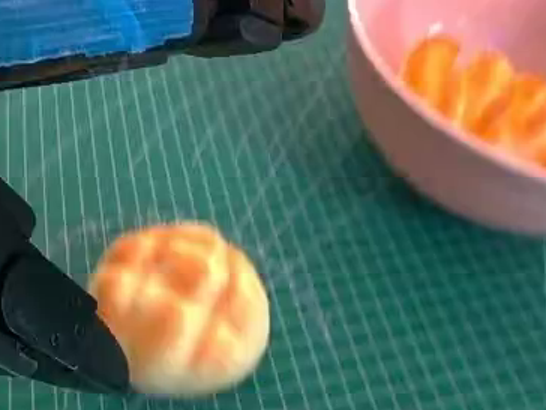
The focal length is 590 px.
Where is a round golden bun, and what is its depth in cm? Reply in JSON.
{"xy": [180, 305], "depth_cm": 22.5}
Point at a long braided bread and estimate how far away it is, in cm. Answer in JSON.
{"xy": [506, 102], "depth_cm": 26.7}
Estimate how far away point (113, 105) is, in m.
0.354
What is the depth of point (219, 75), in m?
0.373
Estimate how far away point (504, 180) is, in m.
0.220
